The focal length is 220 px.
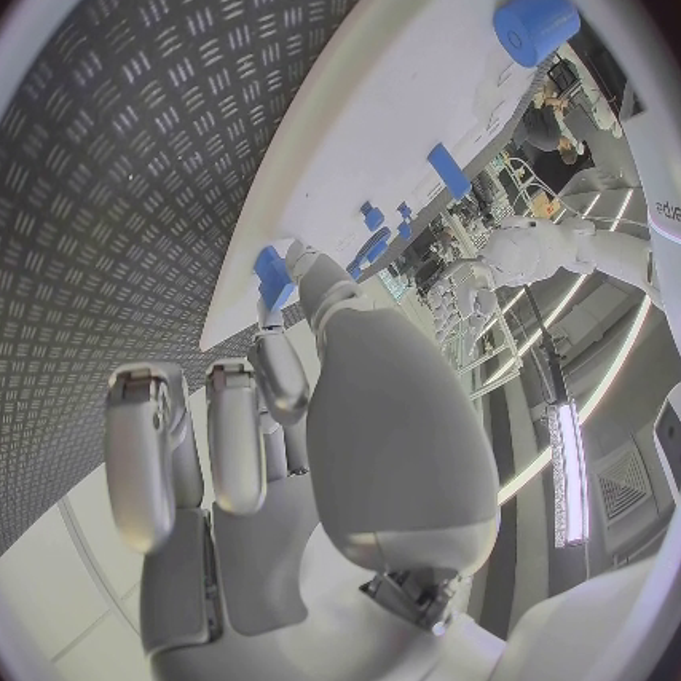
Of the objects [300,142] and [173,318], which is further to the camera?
[173,318]

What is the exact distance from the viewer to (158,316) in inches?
3.66

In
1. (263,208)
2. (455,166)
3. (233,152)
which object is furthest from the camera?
(455,166)

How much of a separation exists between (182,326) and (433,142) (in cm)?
20.1

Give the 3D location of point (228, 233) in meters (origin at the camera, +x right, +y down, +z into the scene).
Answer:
(-0.055, -0.043, 0.094)

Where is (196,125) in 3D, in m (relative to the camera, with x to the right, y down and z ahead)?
(-0.041, -0.052, 0.043)

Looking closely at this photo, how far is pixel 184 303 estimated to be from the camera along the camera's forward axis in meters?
0.105

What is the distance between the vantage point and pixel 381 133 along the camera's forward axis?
3.27 inches

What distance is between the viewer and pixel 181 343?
0.133 meters

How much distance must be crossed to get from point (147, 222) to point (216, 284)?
0.067 m

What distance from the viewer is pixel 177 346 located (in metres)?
0.132

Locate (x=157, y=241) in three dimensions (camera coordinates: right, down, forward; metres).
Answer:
(-0.071, -0.032, 0.062)

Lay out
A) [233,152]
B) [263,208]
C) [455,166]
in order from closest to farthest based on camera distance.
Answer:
[233,152] < [263,208] < [455,166]

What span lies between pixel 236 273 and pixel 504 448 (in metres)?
2.944

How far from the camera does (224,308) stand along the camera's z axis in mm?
134

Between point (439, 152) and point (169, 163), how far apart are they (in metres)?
0.169

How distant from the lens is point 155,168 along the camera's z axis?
42mm

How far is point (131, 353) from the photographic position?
0.090 meters

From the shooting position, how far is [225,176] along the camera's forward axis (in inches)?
2.62

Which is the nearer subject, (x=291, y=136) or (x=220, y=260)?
(x=291, y=136)

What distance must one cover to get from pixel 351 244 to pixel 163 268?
20.2 centimetres

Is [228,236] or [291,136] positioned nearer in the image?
[291,136]
